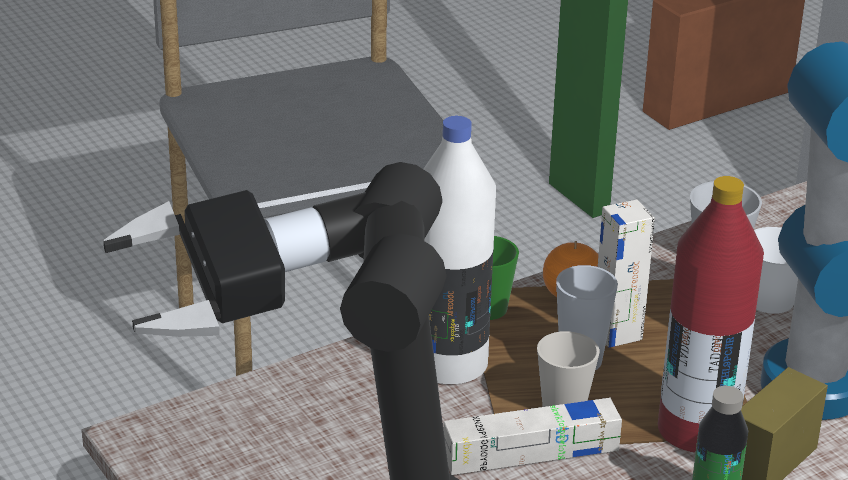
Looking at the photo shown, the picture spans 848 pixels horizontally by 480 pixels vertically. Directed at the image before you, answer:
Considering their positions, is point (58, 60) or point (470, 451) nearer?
point (470, 451)

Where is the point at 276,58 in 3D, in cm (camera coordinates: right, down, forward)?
(-34.2, -42.1, 437.7)

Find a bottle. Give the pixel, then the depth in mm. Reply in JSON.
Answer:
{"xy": [709, 312], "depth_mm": 1922}

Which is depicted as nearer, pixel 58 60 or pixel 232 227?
pixel 232 227

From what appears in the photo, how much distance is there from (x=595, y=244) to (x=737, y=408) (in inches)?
73.82

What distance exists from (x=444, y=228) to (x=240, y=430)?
31.3 centimetres

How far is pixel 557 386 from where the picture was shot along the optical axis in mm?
2033

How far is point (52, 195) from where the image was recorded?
3857 millimetres

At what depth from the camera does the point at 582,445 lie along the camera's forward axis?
2004mm

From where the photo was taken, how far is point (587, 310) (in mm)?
2077

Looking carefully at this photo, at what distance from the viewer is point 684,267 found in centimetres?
191.7

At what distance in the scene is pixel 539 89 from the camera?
4.276m

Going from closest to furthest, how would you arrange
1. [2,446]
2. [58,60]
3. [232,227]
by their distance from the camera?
1. [232,227]
2. [2,446]
3. [58,60]

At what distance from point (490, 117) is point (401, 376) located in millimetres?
2647

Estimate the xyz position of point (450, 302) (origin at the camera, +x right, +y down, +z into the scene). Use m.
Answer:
(0.029, 0.068, 2.052)

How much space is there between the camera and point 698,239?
6.244 ft

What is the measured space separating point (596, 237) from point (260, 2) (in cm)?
90.6

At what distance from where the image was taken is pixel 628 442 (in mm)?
2034
